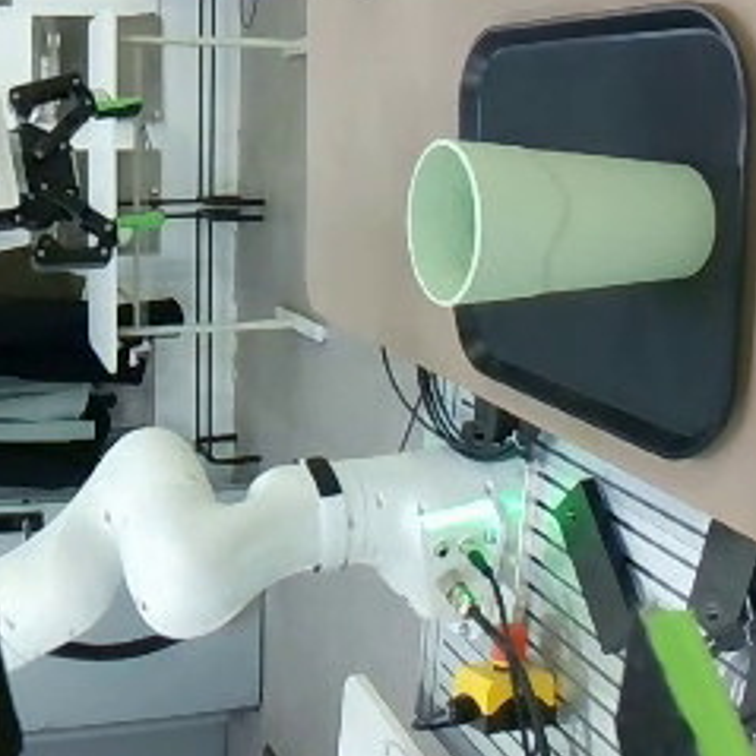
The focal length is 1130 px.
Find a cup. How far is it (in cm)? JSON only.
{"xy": [510, 219], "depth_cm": 55.1}
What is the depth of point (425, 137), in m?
0.98
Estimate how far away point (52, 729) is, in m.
4.51
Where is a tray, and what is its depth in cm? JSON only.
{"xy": [643, 83], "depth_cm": 66.0}
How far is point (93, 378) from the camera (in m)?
4.23
